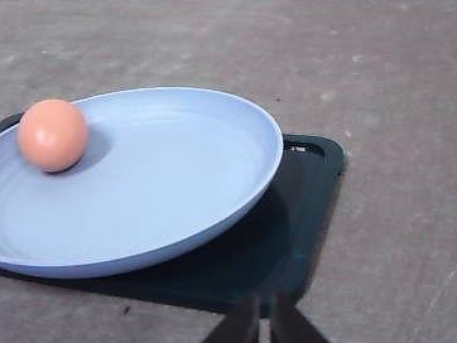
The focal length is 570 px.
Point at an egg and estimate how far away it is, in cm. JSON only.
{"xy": [53, 133], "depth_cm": 36.1}
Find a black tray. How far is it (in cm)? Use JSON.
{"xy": [260, 256], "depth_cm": 30.2}
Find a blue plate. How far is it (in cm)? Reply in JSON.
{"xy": [177, 162], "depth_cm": 37.9}
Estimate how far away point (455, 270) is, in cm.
29.3
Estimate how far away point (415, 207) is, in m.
0.338
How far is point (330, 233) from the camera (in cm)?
32.2
